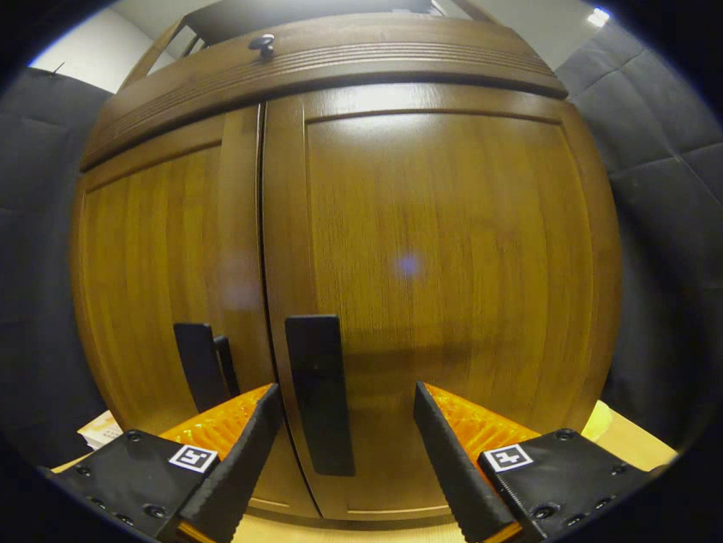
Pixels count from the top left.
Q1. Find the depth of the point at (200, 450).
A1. Estimated at 6.2 centimetres.

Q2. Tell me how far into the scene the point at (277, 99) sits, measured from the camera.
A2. Around 17.0 centimetres.

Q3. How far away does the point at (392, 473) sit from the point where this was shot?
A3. Estimated at 17.1 centimetres.

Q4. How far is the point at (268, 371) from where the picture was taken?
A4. Around 17.7 centimetres.

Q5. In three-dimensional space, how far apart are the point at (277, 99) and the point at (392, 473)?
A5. That's roughly 35.4 centimetres.

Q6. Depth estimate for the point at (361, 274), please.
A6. It's about 16.8 centimetres away.

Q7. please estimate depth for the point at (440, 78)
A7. About 16.0 centimetres from the camera.

